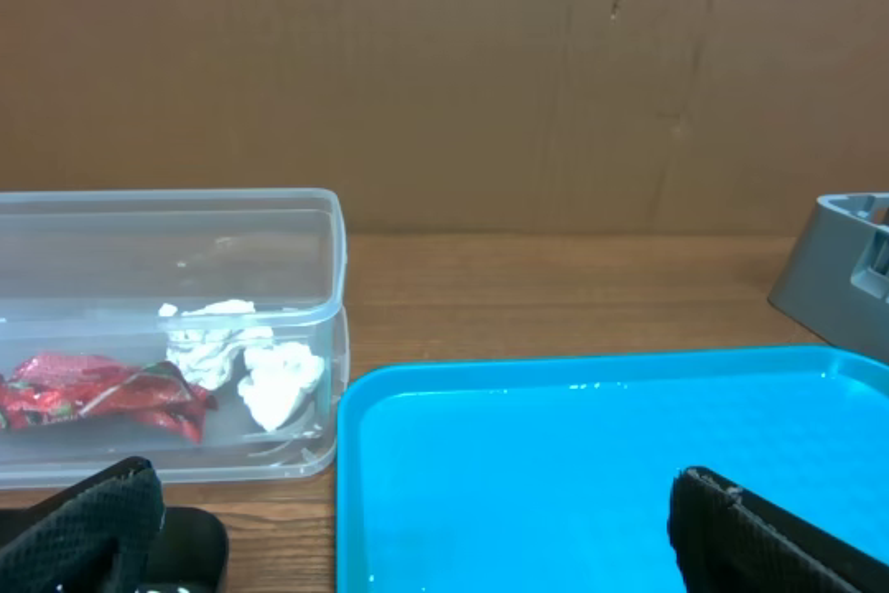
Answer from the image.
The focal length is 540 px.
TCP lateral offset to the red wrapper at (63, 387): left by 0.188 m
gripper advance needed to reach the red wrapper at (63, 387): 0.161 m
